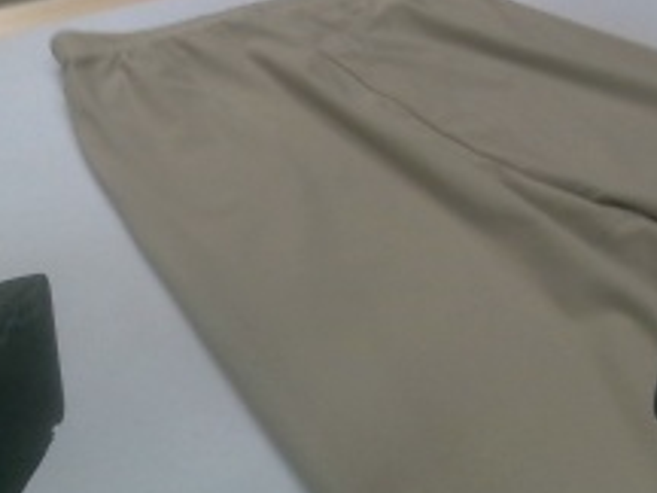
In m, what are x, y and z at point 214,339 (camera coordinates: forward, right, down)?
(0.204, -0.036, 0.029)

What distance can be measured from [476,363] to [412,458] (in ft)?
0.13

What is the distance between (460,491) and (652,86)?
26.1 centimetres

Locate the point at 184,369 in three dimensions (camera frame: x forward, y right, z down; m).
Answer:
(0.195, -0.044, 0.037)

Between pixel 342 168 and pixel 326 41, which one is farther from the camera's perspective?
pixel 326 41

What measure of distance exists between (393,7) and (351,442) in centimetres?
29.9

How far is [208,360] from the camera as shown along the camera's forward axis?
198 millimetres

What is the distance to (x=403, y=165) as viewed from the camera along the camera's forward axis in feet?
0.93

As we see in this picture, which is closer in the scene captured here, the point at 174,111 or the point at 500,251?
the point at 500,251

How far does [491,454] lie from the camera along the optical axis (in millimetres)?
179

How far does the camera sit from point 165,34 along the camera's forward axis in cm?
36.0

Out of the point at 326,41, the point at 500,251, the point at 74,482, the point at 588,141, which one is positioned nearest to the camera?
the point at 74,482

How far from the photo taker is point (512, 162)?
0.936 feet

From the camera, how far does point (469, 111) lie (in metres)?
0.32

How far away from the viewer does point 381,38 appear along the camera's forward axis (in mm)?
376

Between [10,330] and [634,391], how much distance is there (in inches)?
7.10

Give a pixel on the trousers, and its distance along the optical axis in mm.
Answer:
(500, 199), 265 mm

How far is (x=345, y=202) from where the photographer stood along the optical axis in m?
0.26
